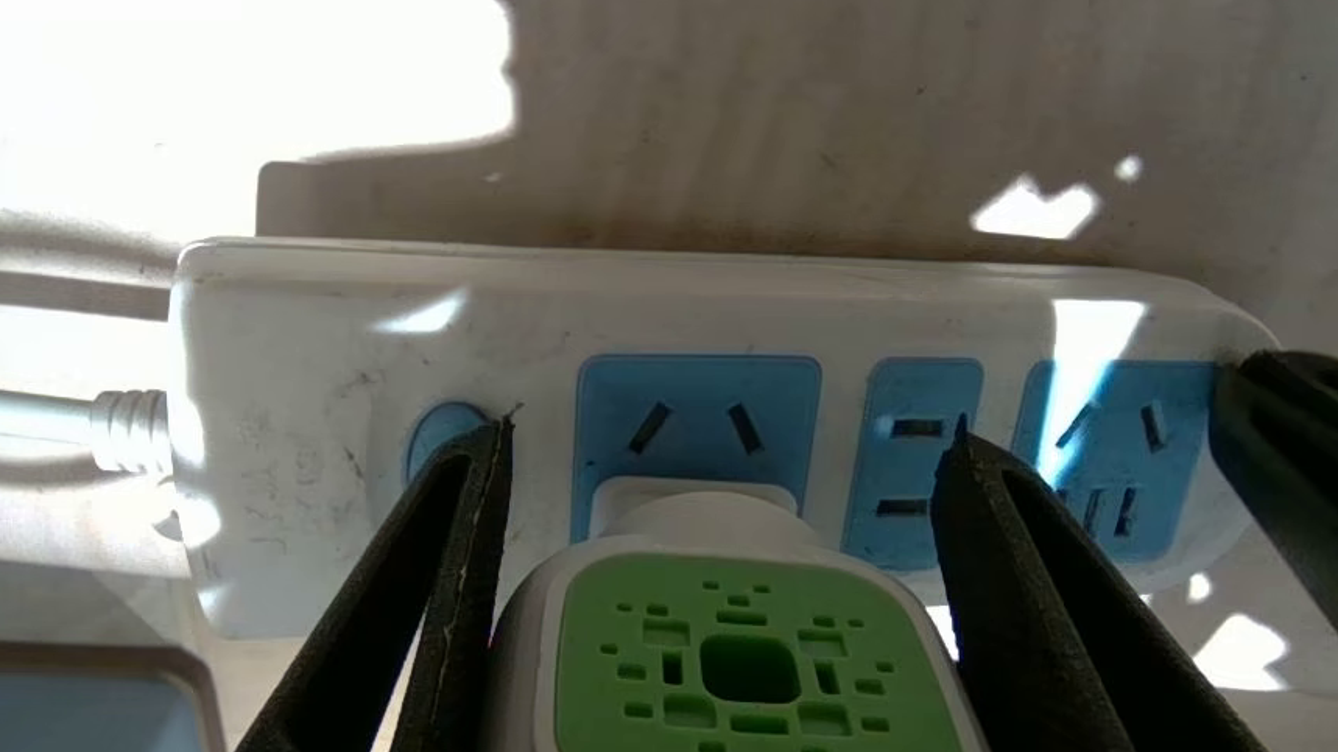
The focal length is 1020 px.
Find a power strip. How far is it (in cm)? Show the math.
Pixel: (746, 369)
Edges: (173, 438), (1204, 438)
Size in the image = 1204 − 173 = 1031 px
True size ≈ 15.8 cm
Distance from the camera = focal length × true size ÷ size in the image = 1020 × 15.8 ÷ 1031 = 15.6 cm
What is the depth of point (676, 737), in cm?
7.9
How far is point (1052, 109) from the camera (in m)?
0.177
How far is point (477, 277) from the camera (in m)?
0.141
